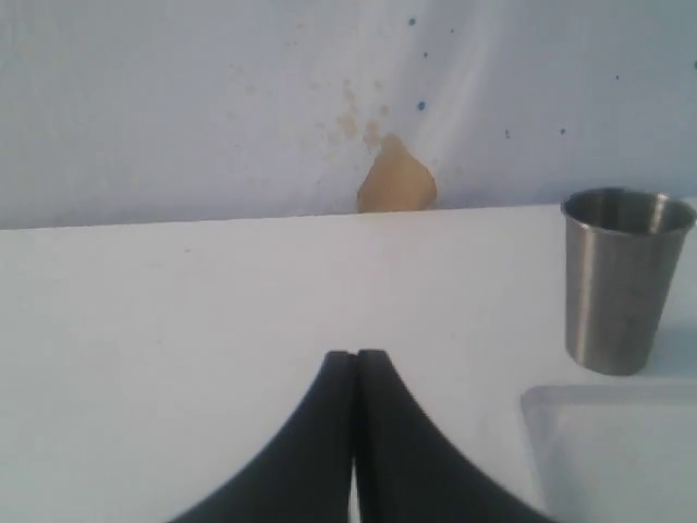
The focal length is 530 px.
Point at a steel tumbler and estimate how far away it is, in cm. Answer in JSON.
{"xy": [623, 281], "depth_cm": 37.5}
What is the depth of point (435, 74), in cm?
70.1
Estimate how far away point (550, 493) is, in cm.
32.0
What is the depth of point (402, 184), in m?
0.760
